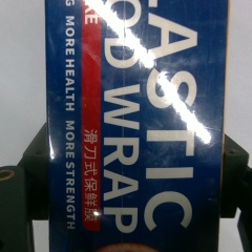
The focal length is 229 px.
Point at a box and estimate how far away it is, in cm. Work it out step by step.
Pixel: (138, 121)
Edge pixels: (47, 126), (223, 126)
Size in pixels = 223 - 47 = 176 px
Actual size ≈ 5.0 cm
Depth = focal length * actual size / size in pixels = 229 * 5.0 / 176 = 6.5 cm
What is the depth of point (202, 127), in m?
0.07
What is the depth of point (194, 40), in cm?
6.2
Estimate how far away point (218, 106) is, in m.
0.06
